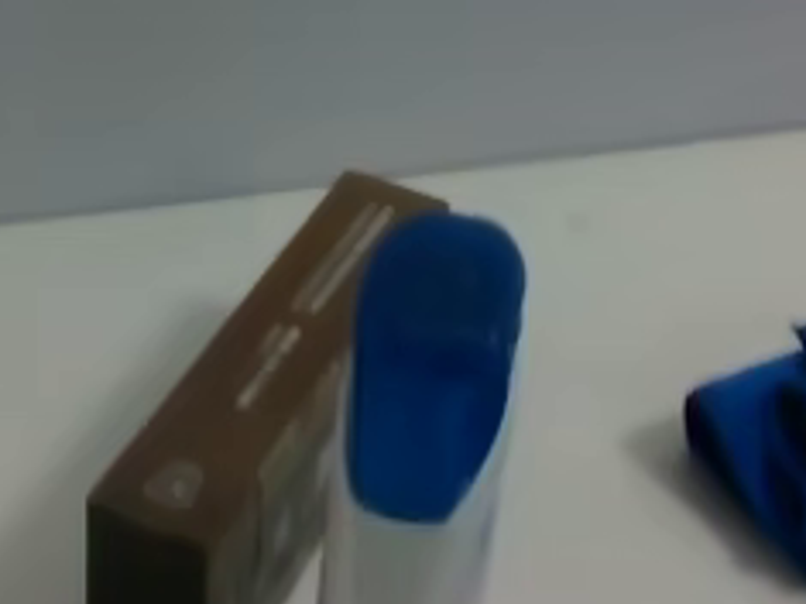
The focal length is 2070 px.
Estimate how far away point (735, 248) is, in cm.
70.0
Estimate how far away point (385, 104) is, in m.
0.694
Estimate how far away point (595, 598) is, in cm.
56.6
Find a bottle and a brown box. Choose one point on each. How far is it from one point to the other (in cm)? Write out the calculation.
Bottle: at (440, 289), depth ≈ 41.0 cm
Brown box: at (204, 519), depth ≈ 48.4 cm
Gap across the image ≈ 7.8 cm
Depth gap = 48.4 − 41.0 = 7.4 cm
Straight-line distance = √(gap across the image² + depth gap²) = √(7.8² + 7.4²) = 10.8 cm
